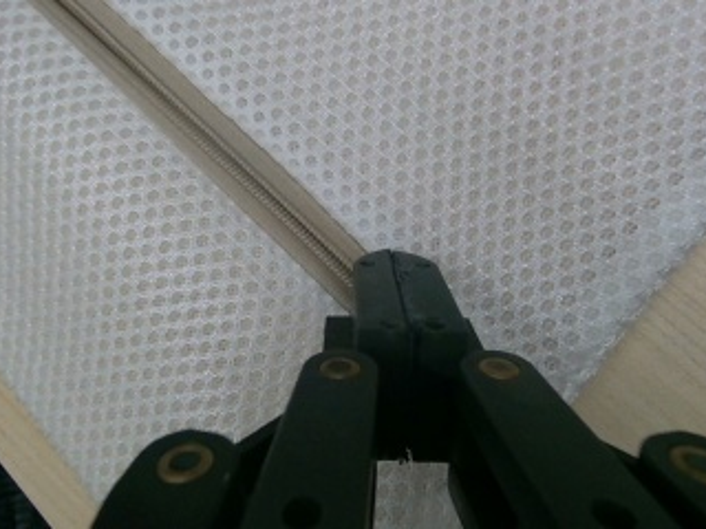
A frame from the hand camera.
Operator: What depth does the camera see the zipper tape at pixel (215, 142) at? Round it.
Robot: approximately 12 centimetres
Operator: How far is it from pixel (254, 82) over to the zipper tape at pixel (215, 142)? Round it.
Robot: approximately 2 centimetres
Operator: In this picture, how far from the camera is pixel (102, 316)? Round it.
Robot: approximately 12 centimetres
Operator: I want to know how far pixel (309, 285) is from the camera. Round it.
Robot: approximately 10 centimetres
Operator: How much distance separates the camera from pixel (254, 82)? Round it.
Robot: approximately 12 centimetres
